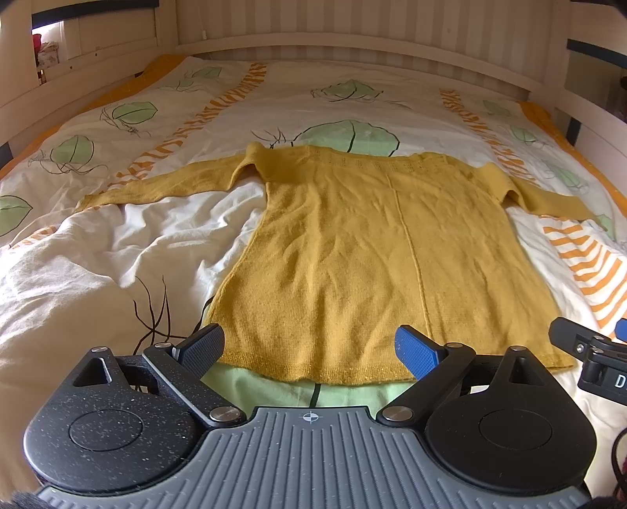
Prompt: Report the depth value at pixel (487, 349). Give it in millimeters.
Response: 209 mm

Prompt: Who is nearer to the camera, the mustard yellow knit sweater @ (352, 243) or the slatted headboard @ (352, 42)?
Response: the mustard yellow knit sweater

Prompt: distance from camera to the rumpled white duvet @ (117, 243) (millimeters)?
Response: 297 mm

